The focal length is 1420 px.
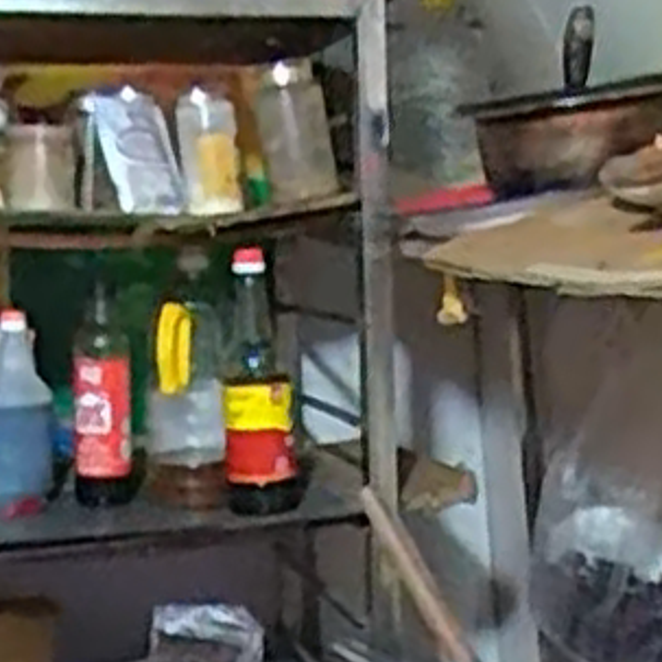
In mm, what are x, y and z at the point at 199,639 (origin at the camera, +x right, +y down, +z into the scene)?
(-134, 312, 1463)

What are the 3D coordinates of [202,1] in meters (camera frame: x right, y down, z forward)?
(-0.142, -0.363, 1.536)

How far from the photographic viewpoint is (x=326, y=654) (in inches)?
68.18

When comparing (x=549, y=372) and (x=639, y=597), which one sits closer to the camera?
(x=639, y=597)

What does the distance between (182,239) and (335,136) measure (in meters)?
0.226

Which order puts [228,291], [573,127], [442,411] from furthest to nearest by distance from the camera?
[442,411] > [228,291] > [573,127]

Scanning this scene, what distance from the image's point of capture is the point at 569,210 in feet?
4.017

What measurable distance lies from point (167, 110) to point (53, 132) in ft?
0.433

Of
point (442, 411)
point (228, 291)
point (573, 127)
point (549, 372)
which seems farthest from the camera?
point (442, 411)

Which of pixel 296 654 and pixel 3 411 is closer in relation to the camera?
pixel 3 411

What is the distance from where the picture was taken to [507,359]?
189.0 centimetres

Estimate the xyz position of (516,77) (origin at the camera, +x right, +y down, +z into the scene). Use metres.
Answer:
(0.264, -0.360, 1.999)

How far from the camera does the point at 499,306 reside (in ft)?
6.089

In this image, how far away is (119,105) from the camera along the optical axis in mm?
1554

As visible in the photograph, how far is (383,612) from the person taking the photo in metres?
1.671

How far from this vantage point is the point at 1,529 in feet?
5.009

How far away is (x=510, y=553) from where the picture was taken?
80.48 inches

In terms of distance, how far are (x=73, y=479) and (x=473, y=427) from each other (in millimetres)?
684

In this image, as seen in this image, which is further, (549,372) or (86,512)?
(549,372)

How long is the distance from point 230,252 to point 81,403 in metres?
0.239

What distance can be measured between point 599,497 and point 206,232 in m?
0.486

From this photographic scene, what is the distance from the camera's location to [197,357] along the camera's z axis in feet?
5.156

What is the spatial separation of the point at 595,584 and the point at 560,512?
87 millimetres
